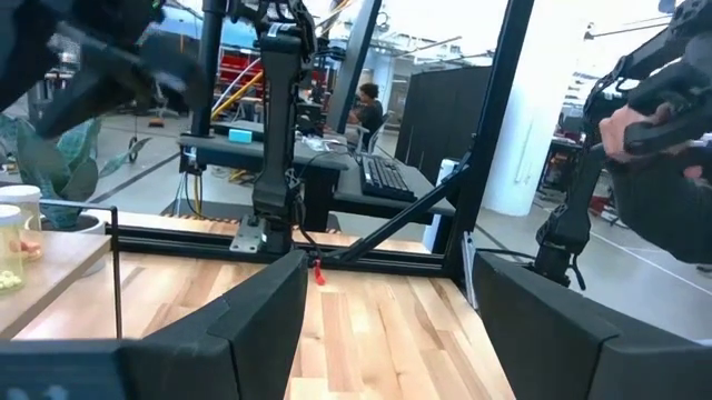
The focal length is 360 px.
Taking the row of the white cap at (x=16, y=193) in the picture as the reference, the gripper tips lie below it.
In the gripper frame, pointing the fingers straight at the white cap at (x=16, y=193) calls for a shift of 296 millimeters left and 39 millimeters down.
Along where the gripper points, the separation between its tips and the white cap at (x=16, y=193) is 184 millimeters.
